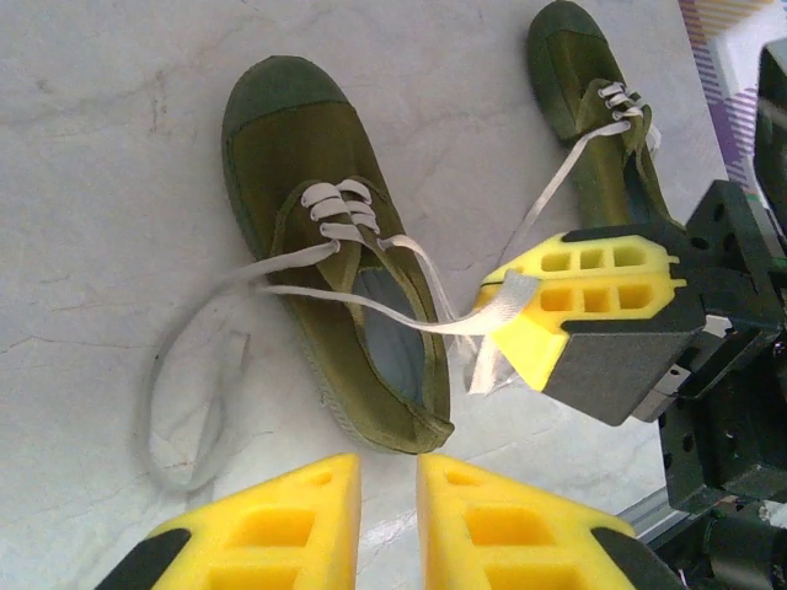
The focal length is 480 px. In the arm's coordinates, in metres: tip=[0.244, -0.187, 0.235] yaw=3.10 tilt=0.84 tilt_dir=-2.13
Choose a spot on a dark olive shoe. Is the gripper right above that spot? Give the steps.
Dark olive shoe: pixel (299, 156)
Spot straight below the gripper: (207, 440)
Error right in the picture ≈ 0.033 m
Error up in the picture ≈ 0.167 m
Picture right, in the arm's axes = (cos(yaw), sin(yaw)) = (cos(3.10), sin(3.10)) = (-0.999, 0.042)
Picture up, in the arm's axes = (-sin(yaw), cos(yaw)) = (-0.042, -0.999)
Move = error right × picture right + error up × picture up = 0.033 × (-0.999, 0.042) + 0.167 × (-0.042, -0.999) = (-0.040, -0.165) m
New position = tip + move = (0.244, -0.187) + (-0.040, -0.165) = (0.204, -0.352) m
Distance to move = √((-0.040)² + (-0.165)²) = 0.170 m
Lined up (within 0.02 m)? 0.170 ≥ 0.02, so no
